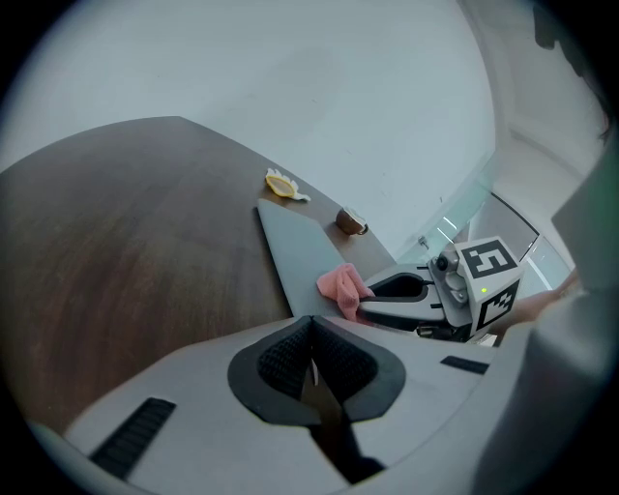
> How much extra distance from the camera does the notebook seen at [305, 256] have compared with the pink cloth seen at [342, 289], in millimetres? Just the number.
63
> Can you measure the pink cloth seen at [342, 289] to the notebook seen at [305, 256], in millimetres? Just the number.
82
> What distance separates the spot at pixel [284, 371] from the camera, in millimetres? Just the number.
68
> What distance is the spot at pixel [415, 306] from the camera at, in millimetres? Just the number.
136
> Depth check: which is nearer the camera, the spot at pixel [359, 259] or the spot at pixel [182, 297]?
spot at pixel [182, 297]
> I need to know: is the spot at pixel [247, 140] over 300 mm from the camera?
yes
